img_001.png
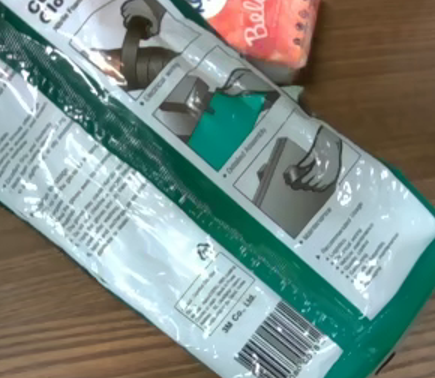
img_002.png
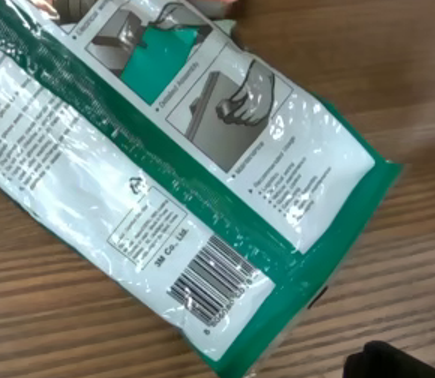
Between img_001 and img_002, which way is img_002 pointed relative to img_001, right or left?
right
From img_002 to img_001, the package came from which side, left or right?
left
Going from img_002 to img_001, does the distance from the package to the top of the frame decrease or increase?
increase
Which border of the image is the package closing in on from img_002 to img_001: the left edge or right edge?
right edge
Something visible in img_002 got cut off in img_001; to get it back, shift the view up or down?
down
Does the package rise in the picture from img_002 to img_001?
no
